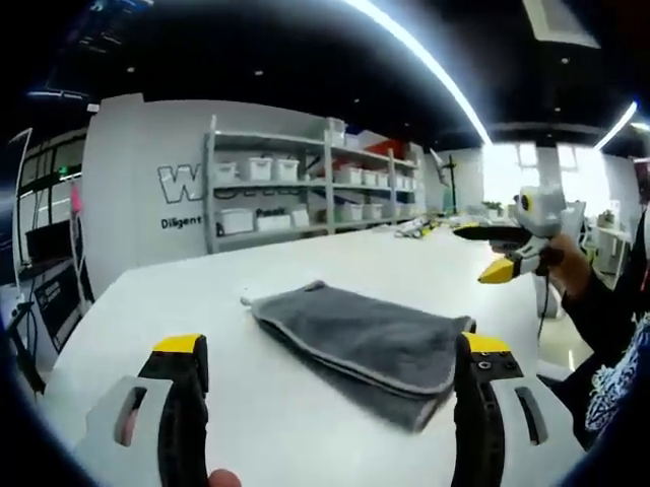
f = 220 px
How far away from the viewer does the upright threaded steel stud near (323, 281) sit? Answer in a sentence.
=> I can't tell, because I don't see any upright threaded steel stud.
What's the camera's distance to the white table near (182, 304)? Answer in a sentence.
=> The camera sees the white table near (182, 304) at a depth of 40 centimeters.
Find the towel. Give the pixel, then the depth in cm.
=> (356, 337), 26 centimeters
